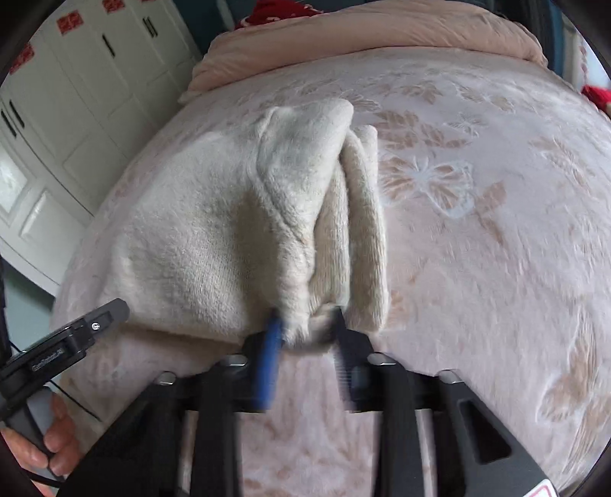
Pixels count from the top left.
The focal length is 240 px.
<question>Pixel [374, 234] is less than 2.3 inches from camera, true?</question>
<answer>No.</answer>
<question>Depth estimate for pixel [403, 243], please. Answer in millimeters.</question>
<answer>164 millimeters.</answer>
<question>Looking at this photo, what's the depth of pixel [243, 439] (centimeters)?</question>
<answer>11.8 centimeters.</answer>
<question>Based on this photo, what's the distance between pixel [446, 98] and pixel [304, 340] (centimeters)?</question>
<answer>40.3 centimeters.</answer>
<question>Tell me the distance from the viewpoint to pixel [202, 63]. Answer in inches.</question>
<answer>27.3 inches.</answer>
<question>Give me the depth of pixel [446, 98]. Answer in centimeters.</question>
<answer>26.6 centimeters.</answer>
